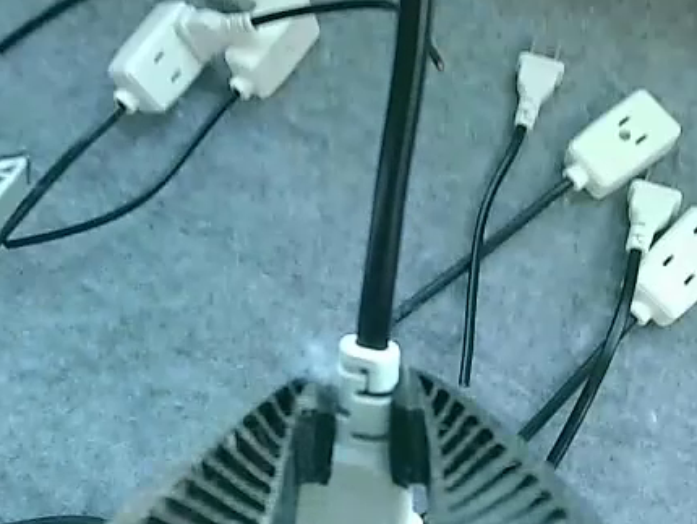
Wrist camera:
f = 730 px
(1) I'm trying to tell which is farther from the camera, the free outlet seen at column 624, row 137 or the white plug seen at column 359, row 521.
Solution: free outlet
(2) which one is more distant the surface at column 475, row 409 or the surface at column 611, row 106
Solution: surface at column 611, row 106
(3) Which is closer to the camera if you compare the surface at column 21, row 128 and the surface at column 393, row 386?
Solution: surface at column 393, row 386
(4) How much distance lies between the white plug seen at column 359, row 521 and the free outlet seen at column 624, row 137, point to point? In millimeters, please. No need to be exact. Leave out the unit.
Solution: 257
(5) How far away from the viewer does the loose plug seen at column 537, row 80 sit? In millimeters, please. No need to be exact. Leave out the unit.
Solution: 349
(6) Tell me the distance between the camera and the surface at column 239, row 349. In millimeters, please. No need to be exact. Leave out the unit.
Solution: 329
